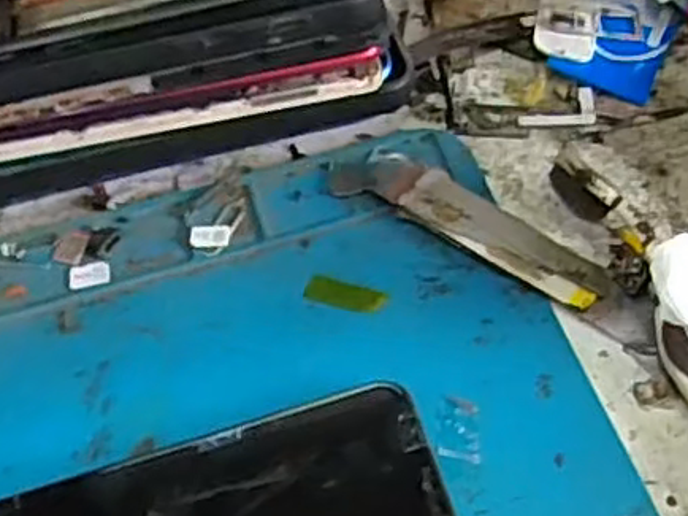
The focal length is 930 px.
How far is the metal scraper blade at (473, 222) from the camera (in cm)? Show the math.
Edges: (338, 162), (612, 295)
Actual size ≈ 10.3 cm
Apparent size = √((612 − 338)² + (295 − 162)²) = 305 px
Distance = focal length × actual size / apparent size = 930 × 10.3 / 305 = 31.4 cm
